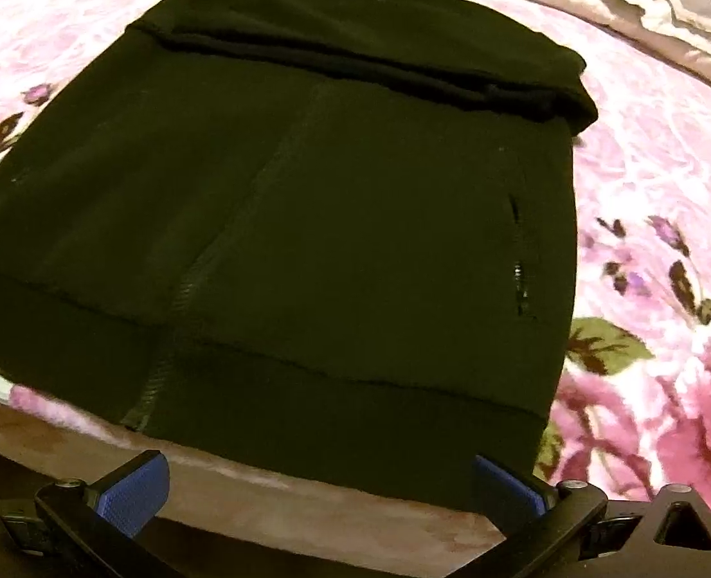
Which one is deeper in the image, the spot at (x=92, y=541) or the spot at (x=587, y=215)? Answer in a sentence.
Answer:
Of the spot at (x=587, y=215) and the spot at (x=92, y=541), the more remote from the camera is the spot at (x=587, y=215).
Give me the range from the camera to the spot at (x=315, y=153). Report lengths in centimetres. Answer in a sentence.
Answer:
Measured from the camera, the spot at (x=315, y=153) is 32.0 centimeters away.
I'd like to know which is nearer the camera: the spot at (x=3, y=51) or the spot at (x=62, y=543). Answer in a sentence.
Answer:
In the depth comparison of the spot at (x=3, y=51) and the spot at (x=62, y=543), the closer one is the spot at (x=62, y=543).
